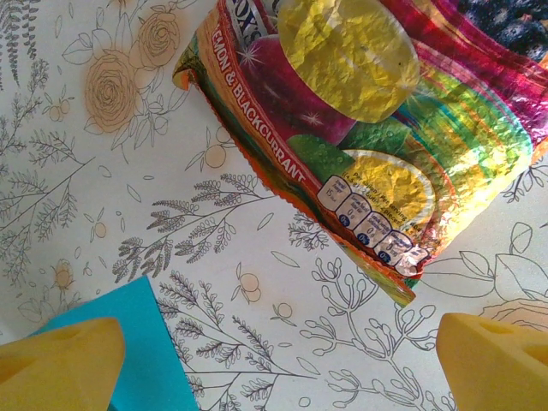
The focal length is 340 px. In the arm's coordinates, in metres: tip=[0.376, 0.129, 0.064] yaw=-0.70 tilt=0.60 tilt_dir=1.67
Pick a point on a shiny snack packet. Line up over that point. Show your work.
Shiny snack packet: pixel (369, 128)
Where the gripper would land: (331, 286)
Gap right in the picture ~ 0.022 m
Gap up in the picture ~ 0.058 m
Picture right, in the arm's axes = (cos(yaw), sin(yaw)) = (cos(-0.70), sin(-0.70)) = (0.765, -0.644)
Picture up, in the arm's axes = (-sin(yaw), cos(yaw)) = (0.644, 0.765)
Move = gap right * picture right + gap up * picture up = 0.022 * (0.765, -0.644) + 0.058 * (0.644, 0.765) = (0.054, 0.030) m
Target = tip + move = (0.376, 0.129) + (0.054, 0.030) = (0.430, 0.159) m
Length of the move = sqrt(0.054**2 + 0.030**2) = 0.062 m
Lined up before the move (within 0.02 m)? 0.062 >= 0.02, so no
